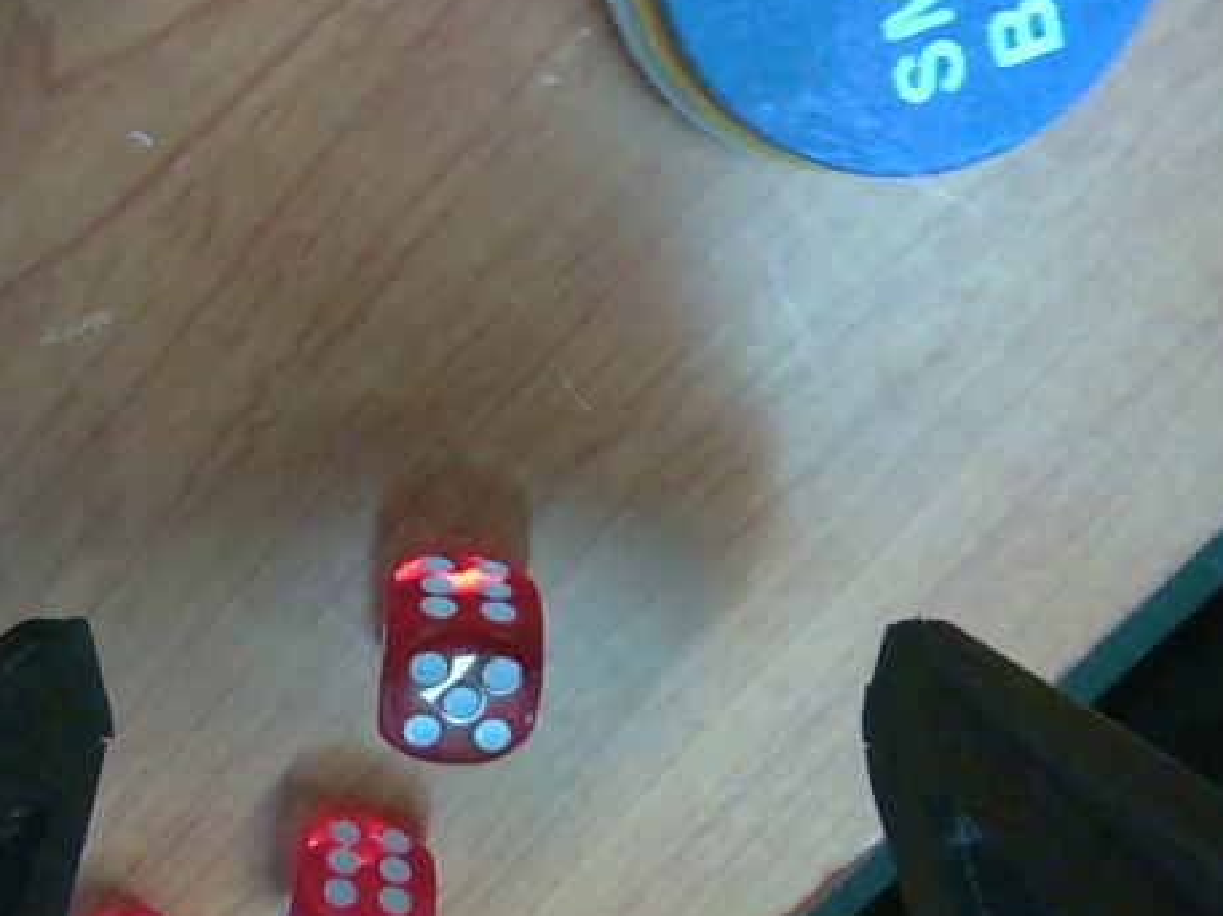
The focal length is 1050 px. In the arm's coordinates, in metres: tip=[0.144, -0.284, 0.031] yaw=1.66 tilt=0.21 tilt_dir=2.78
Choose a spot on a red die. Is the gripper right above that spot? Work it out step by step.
Red die: at (464, 638)
Where the gripper would land: (482, 655)
Error right in the picture ≈ -0.002 m
Error up in the picture ≈ 0.001 m
Picture right, in the arm's axes = (cos(yaw), sin(yaw)) = (cos(1.66), sin(1.66)) = (-0.089, 0.996)
Picture up, in the arm's axes = (-sin(yaw), cos(yaw)) = (-0.996, -0.089)
Move = error right · picture right + error up · picture up = -0.002 · (-0.089, 0.996) + 0.001 · (-0.996, -0.089) = (-0.001, -0.002) m
Goal = tip + move = (0.144, -0.284) + (-0.001, -0.002) = (0.143, -0.286) m
Length of the move = √((-0.001)² + (-0.002)²) = 0.002 m
Lined up (within 0.02 m)? 0.002 < 0.02, so yes
